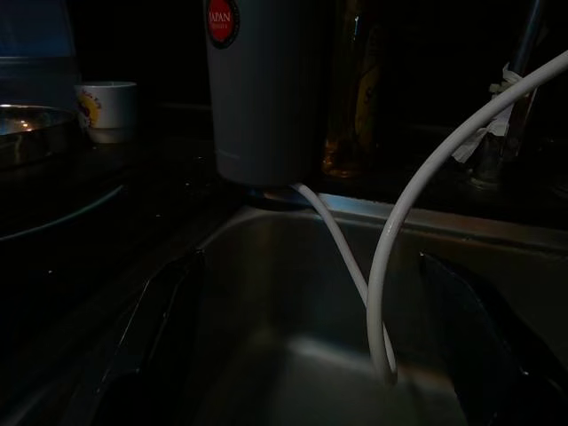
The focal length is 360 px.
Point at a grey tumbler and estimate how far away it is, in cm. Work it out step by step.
Position in the image: (262, 88)
Endpoints: (210, 93), (319, 93)
Apparent span = 319 - 210 = 109 px
True span ≈ 11.4 cm
Depth = focal length × true span / apparent span = 360 × 11.4 / 109 = 37.7 cm
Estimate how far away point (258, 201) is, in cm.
41.6
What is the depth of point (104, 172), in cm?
40.0
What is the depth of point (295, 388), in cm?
41.3
